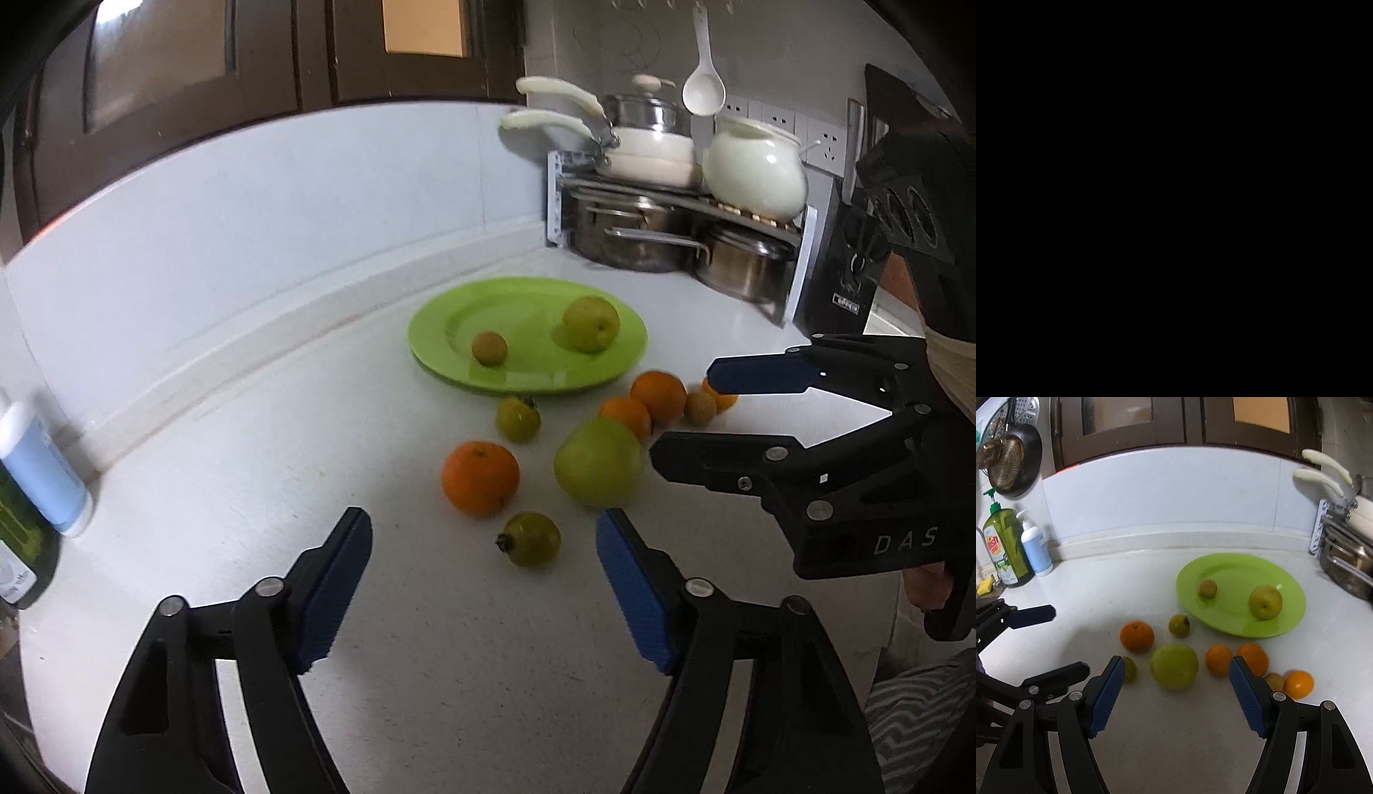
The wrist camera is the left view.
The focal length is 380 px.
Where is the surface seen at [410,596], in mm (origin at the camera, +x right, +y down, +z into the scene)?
(-36, 89, 167)

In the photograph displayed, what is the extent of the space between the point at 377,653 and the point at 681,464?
152 mm

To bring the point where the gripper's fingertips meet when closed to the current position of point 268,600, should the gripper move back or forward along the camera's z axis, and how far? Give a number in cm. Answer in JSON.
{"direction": "back", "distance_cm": 6.8}

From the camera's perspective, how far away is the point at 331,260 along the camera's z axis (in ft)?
1.196

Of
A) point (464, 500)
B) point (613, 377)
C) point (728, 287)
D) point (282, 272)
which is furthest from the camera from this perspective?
point (728, 287)

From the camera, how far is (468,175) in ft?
1.409

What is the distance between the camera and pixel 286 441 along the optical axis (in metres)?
0.255

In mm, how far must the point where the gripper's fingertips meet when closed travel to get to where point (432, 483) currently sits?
98

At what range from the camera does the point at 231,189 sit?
244mm

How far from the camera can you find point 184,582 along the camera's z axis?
0.160 m

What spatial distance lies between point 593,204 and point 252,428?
50.2 centimetres

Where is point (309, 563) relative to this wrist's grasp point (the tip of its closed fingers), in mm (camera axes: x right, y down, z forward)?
(-42, 1, -52)

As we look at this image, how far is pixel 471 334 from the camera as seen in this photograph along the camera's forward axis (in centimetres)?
34.7

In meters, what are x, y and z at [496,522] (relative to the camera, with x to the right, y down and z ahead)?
(0.007, 0.059, 0.199)

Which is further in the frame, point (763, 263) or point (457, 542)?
point (763, 263)

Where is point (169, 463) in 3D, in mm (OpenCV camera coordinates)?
(-275, 43, 240)

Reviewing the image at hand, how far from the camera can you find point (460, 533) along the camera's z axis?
0.639ft

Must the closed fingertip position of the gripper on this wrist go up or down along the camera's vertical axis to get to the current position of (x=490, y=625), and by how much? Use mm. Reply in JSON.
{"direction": "down", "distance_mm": 63}

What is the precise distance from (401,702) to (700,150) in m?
0.768

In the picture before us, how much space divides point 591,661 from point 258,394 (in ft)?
1.097

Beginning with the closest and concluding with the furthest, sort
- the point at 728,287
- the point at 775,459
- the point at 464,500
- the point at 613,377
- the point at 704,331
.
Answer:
the point at 775,459
the point at 464,500
the point at 613,377
the point at 704,331
the point at 728,287

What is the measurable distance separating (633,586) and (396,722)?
0.123 meters

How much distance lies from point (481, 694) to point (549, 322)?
320mm

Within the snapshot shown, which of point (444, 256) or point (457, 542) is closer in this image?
point (457, 542)

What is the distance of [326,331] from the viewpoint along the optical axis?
0.384 metres

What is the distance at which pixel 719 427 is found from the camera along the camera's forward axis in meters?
0.242
